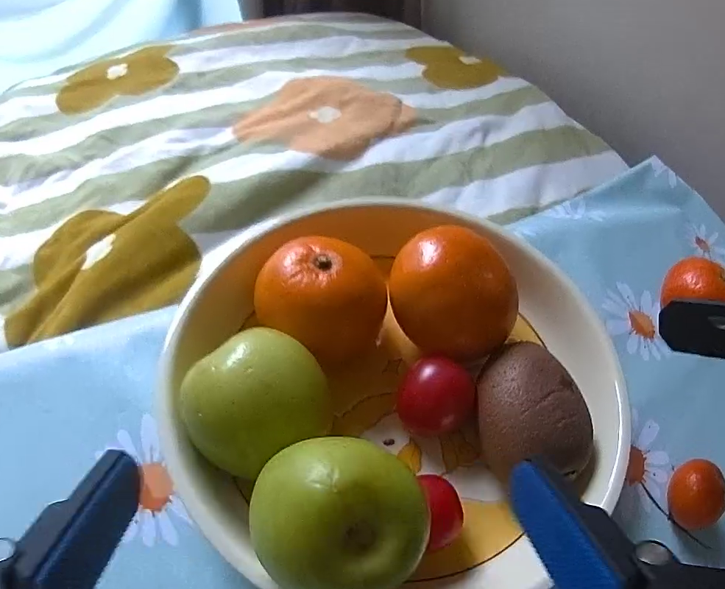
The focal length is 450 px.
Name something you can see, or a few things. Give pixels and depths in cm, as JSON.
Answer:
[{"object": "cream bowl", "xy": [612, 393], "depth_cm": 17.8}, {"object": "brown kiwi", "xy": [534, 404], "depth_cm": 16.0}, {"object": "smaller mandarin", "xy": [698, 494], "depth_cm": 15.4}]

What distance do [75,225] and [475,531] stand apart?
1.895 ft

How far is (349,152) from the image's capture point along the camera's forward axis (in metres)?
0.621

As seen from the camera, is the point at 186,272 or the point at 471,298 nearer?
the point at 471,298

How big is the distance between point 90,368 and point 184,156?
489 mm

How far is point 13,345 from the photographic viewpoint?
15.65 inches

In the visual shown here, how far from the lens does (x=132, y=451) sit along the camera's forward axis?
173mm

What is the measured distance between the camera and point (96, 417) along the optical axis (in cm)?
18.0

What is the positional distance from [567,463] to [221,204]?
1.522 ft

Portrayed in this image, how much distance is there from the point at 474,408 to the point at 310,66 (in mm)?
814

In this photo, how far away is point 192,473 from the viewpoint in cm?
14.0

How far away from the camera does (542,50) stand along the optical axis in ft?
2.994

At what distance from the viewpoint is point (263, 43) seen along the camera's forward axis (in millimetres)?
856

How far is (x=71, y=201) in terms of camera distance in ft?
1.766

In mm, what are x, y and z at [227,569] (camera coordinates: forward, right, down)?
(148, -52, 107)

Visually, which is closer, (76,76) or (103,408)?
(103,408)

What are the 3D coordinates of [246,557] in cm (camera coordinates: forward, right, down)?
(12.3, -3.6, 8.3)

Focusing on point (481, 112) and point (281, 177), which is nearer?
point (281, 177)
